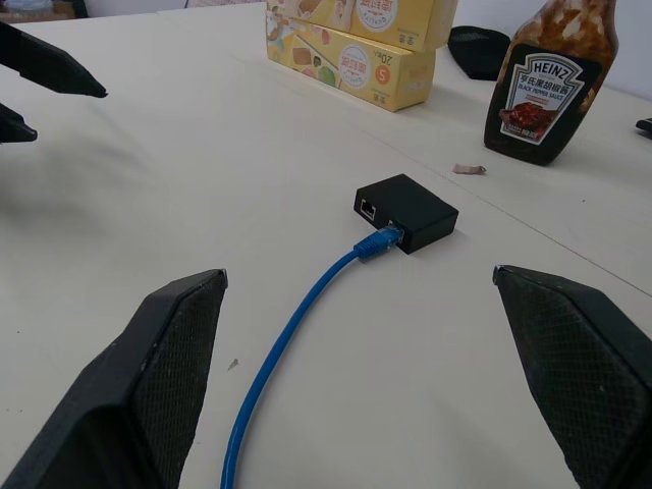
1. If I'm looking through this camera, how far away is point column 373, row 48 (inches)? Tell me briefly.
Estimated at 15.8 inches.
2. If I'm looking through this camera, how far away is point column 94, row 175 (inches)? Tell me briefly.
Estimated at 11.4 inches.
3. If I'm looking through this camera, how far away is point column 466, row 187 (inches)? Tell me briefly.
Estimated at 12.8 inches.
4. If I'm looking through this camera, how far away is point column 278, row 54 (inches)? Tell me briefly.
Estimated at 19.8 inches.
